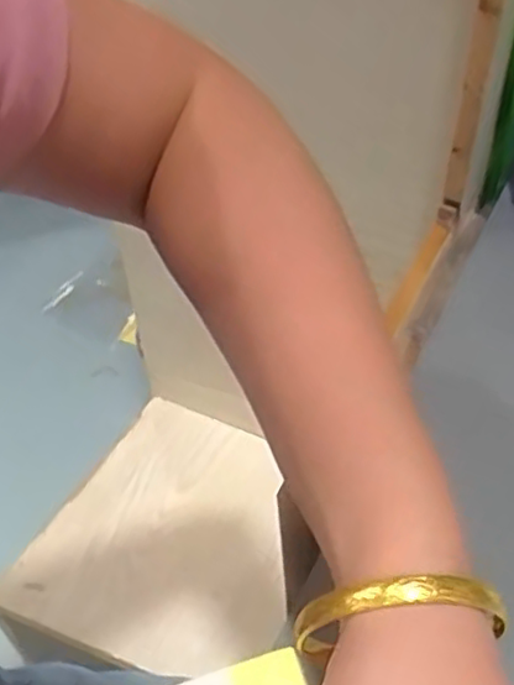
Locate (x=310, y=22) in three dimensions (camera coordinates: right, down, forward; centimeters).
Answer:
(4.1, -22.2, 58.6)

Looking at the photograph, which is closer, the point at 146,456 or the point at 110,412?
the point at 146,456

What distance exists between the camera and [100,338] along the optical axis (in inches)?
61.60

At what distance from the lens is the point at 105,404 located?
147.9cm

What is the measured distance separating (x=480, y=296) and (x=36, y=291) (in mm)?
1281

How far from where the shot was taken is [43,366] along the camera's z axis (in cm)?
158.6

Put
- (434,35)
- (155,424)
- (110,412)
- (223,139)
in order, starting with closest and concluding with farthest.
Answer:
(223,139)
(434,35)
(155,424)
(110,412)

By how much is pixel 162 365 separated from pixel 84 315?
701 millimetres

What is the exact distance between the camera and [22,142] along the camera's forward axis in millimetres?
278

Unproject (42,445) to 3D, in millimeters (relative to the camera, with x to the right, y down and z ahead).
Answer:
(-408, 204, 1515)

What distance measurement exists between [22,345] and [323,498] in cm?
148.0

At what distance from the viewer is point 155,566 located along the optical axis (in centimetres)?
77.8

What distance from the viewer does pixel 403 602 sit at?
0.590 ft

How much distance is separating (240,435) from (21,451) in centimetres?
75.3

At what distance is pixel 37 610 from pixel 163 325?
35.9 cm

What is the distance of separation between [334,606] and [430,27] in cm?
42.7

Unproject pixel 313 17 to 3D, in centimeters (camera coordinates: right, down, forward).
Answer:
(4.2, -22.3, 58.2)

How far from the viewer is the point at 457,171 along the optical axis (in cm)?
52.9

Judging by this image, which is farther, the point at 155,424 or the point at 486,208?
the point at 155,424

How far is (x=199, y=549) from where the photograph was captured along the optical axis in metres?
0.79

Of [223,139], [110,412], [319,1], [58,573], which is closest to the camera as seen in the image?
[223,139]

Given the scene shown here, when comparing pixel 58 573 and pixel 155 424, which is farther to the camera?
pixel 155 424

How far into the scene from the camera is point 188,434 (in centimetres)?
93.4
